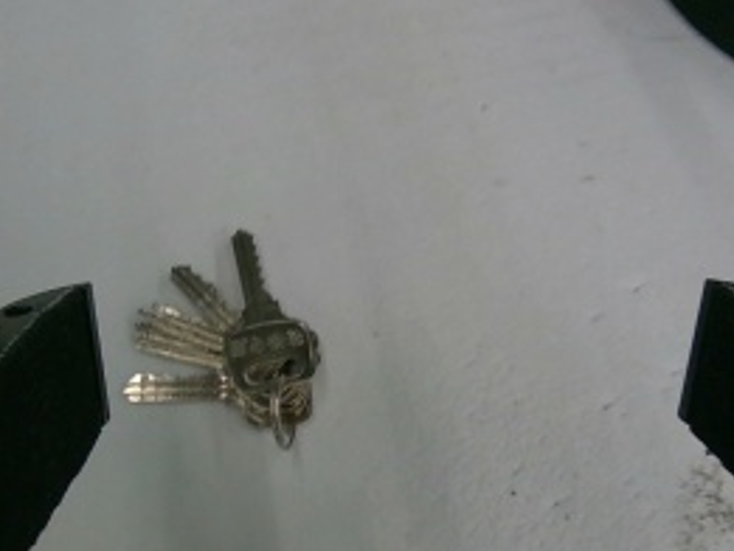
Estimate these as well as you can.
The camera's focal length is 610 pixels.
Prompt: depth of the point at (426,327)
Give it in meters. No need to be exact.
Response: 0.19 meters

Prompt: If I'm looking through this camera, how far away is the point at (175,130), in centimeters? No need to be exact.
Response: 20 centimeters

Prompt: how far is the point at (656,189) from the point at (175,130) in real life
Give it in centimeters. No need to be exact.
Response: 17 centimeters

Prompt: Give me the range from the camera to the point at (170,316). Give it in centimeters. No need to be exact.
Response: 17 centimeters

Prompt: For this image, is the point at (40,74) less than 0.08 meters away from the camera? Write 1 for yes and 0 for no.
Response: 0

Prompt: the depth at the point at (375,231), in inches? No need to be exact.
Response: 8 inches

